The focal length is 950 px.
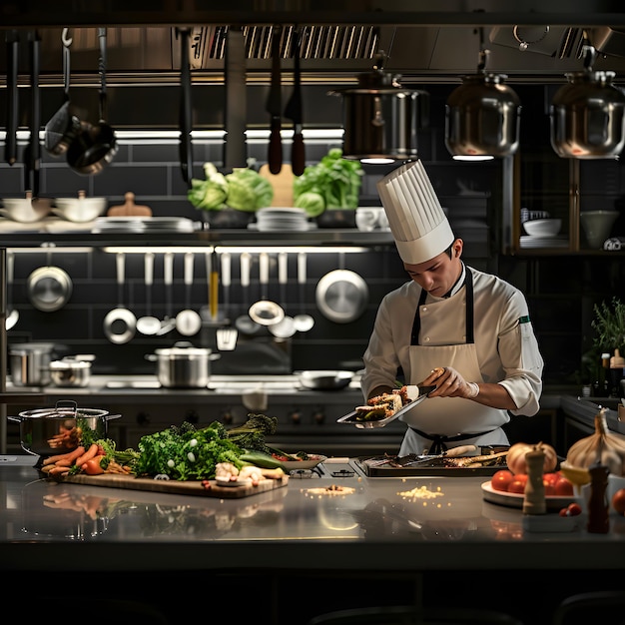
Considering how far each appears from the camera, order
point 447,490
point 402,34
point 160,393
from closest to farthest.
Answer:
1. point 447,490
2. point 402,34
3. point 160,393

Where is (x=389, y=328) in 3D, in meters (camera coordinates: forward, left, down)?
(3.96, -0.32, 0.07)

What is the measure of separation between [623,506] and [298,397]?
2624 millimetres

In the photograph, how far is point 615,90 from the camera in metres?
2.55

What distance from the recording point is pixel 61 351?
5656 mm

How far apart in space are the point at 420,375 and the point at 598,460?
1.46m

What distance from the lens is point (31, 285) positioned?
5672 millimetres

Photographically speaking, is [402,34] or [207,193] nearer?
[402,34]

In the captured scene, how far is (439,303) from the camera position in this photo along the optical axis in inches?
151

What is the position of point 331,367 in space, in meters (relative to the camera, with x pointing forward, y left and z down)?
(5.64, -0.12, 0.33)

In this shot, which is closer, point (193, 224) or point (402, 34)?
point (402, 34)

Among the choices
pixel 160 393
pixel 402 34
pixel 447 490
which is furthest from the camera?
pixel 160 393

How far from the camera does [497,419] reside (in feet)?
12.3

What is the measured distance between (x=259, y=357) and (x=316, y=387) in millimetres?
593

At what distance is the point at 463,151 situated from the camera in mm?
2582

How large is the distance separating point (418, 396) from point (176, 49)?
1969 mm

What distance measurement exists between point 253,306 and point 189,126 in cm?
296

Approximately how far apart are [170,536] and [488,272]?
3.45m

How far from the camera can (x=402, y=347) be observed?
12.9ft

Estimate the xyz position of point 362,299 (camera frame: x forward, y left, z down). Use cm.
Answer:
(562, -30, -8)

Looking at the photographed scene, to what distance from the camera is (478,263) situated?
5.39 metres

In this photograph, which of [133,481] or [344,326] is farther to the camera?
[344,326]

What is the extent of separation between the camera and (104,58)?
2955mm
